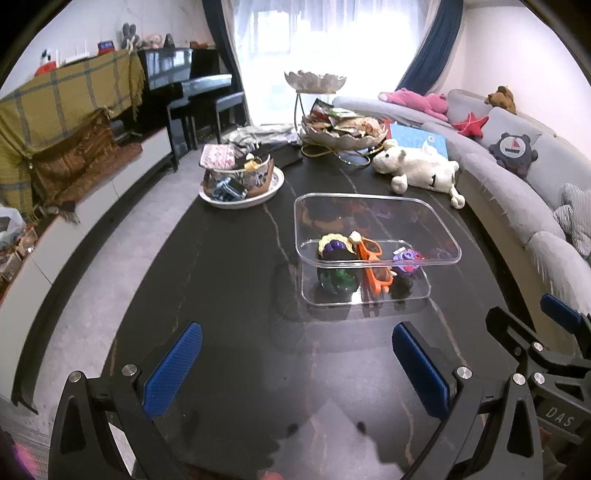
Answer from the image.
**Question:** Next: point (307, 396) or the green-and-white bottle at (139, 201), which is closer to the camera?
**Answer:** not found

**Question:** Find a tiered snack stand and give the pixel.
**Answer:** (340, 129)

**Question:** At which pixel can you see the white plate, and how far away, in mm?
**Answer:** (242, 198), 457mm

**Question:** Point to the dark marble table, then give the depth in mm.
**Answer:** (240, 277), 352mm

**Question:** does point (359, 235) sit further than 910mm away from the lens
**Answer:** no

